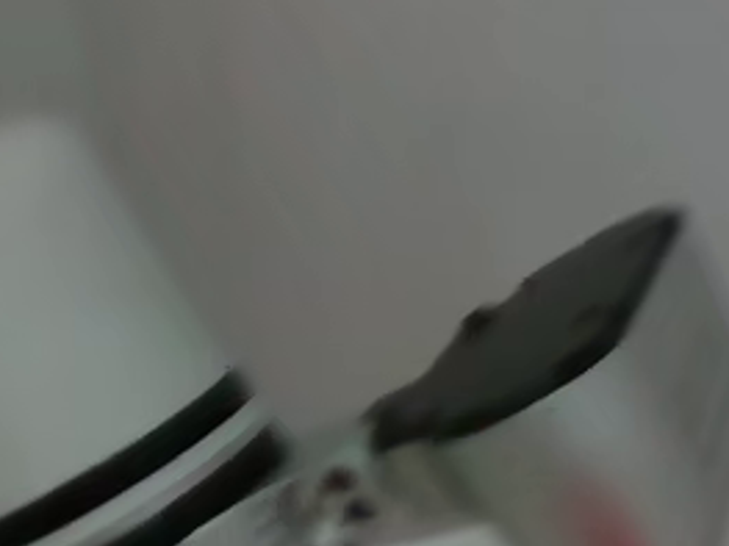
Say the depth of the point at <59, 400>. Roughly 12.5 inches.
Say the depth of the point at <716, 239>. Roughly 25.2 inches.
Say the depth of the point at <178, 503>. Roughly 12.7 inches.
